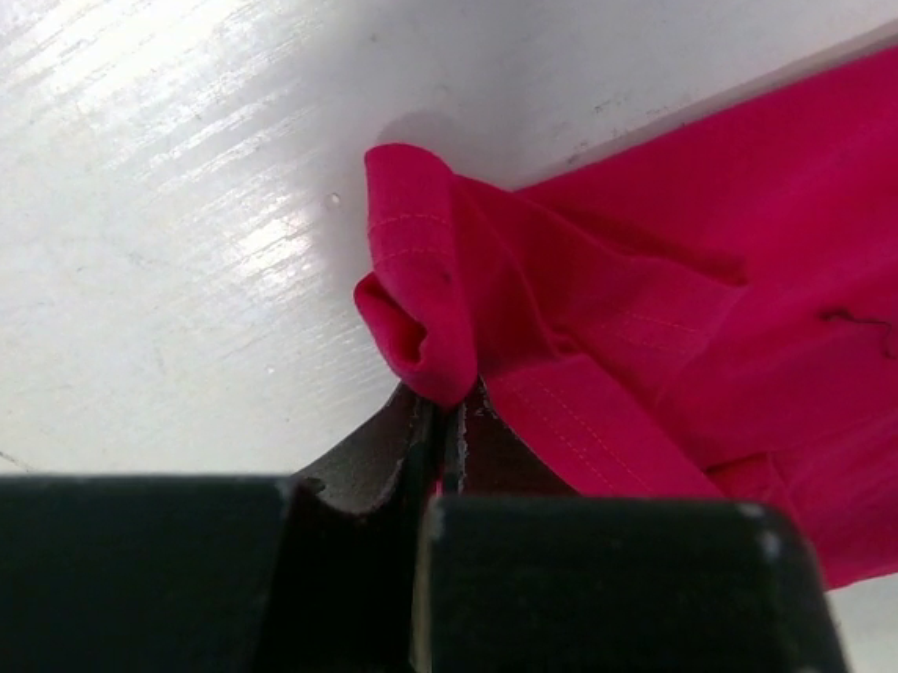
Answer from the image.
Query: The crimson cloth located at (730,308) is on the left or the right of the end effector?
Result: From the hand's current position, the crimson cloth located at (730,308) is to the right.
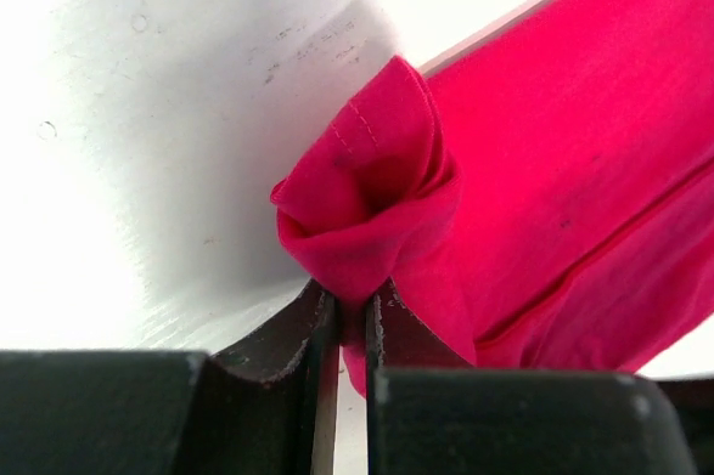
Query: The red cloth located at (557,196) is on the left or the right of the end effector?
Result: From the hand's current position, the red cloth located at (557,196) is to the right.
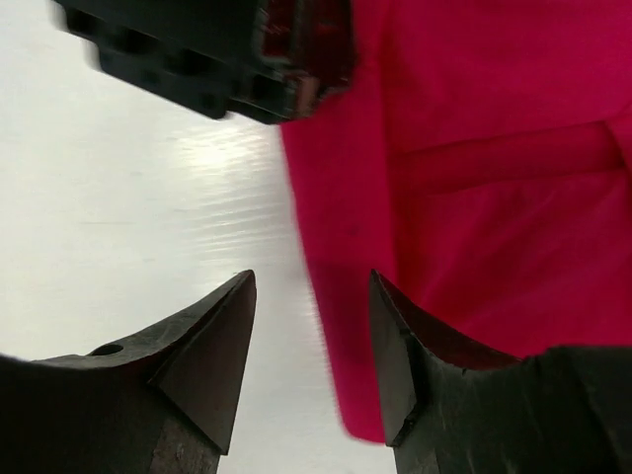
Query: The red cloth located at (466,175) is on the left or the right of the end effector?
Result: From the hand's current position, the red cloth located at (466,175) is to the right.
